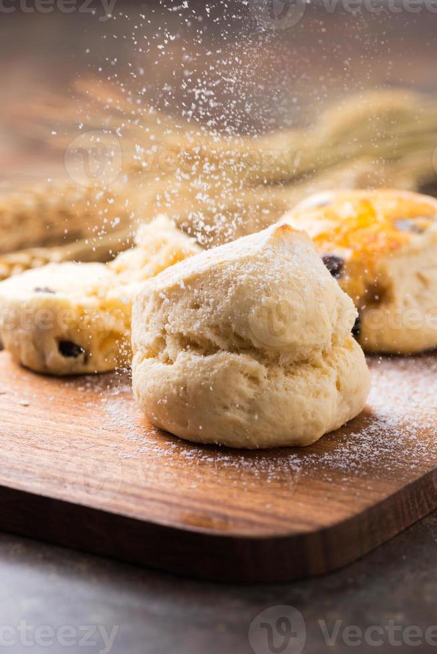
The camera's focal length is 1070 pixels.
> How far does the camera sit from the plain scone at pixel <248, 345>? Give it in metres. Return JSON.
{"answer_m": 0.294}
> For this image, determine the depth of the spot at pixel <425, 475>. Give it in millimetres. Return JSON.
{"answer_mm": 276}
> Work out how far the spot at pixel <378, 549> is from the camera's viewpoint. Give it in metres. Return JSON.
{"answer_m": 0.260}
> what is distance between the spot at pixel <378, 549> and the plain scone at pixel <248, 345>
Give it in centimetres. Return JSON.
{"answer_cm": 6.7}
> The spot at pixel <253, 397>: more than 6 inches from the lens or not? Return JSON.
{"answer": true}
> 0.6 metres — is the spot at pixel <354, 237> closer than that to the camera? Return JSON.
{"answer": true}
